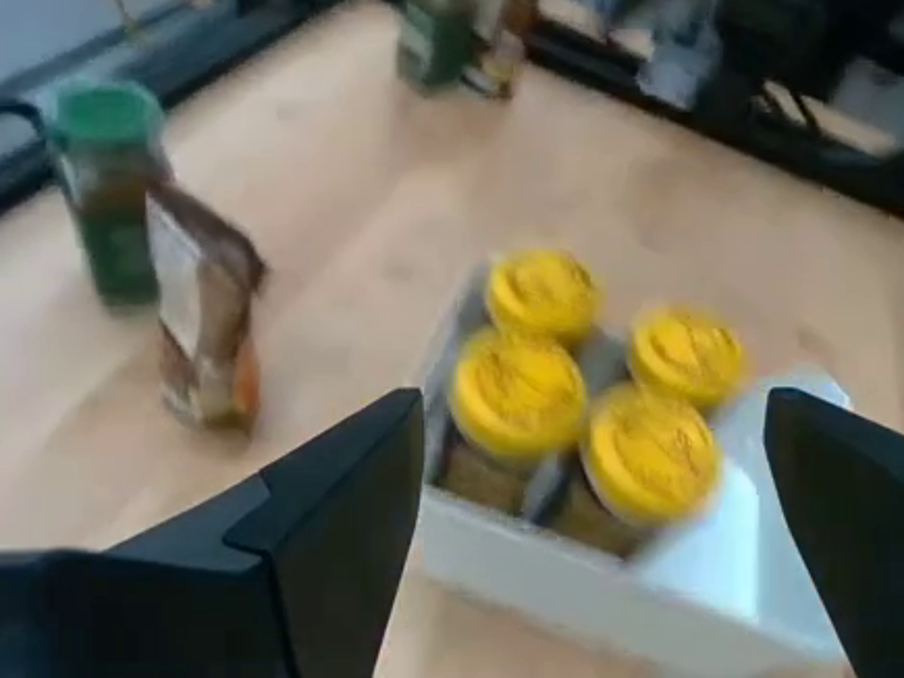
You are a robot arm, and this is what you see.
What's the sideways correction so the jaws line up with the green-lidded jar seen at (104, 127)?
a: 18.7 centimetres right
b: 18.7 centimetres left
b
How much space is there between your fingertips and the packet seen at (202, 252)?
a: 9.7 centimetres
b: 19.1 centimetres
b
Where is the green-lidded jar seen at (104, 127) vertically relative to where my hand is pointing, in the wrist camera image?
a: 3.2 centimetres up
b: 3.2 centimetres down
a
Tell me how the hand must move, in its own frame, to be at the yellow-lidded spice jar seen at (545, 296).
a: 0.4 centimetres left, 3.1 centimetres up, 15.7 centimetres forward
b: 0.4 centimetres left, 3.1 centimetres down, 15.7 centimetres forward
b
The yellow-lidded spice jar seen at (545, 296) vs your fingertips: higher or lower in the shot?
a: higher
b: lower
a
